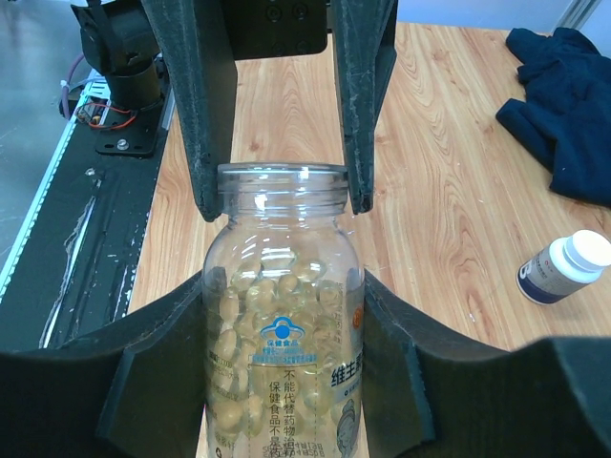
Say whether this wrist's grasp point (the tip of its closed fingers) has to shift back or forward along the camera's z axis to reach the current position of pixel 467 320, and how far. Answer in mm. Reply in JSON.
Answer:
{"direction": "forward", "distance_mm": 239}

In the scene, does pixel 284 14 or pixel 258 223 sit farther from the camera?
pixel 284 14

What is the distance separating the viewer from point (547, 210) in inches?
18.93

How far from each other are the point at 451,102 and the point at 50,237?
57.7 cm

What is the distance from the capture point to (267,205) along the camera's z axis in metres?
0.10

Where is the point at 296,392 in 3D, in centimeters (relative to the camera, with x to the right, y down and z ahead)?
(-0.2, 4.3, 9.7)

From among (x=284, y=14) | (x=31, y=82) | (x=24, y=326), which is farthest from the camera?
(x=31, y=82)

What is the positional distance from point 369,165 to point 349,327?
4.4 centimetres

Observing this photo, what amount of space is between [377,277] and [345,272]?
31.6 centimetres

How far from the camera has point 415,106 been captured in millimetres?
570

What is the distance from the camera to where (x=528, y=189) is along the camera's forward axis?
1.633ft

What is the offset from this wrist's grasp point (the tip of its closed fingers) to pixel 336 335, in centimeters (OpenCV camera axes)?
(1.5, 0.9, -5.0)

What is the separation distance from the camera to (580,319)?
0.40m

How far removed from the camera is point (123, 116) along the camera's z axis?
0.49 metres

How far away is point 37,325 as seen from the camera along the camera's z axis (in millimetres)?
341

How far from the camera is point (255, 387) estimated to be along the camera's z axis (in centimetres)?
9.6

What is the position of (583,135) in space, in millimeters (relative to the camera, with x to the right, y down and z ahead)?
(393, -128, 513)

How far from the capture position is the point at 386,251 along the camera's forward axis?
42.4 cm

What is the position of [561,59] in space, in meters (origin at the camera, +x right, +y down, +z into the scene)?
(0.411, -0.265, 0.582)

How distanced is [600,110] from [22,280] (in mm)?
755

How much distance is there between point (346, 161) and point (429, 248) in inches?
14.09

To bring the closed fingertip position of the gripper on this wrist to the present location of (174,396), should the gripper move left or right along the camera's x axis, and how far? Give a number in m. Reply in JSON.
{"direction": "left", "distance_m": 0.025}

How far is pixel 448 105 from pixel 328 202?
0.56 meters

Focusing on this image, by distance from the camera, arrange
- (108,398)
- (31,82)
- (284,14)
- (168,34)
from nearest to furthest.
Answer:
(108,398), (168,34), (284,14), (31,82)

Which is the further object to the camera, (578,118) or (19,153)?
(578,118)

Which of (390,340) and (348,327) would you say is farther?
(348,327)

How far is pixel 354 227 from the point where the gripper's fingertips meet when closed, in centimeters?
29.8
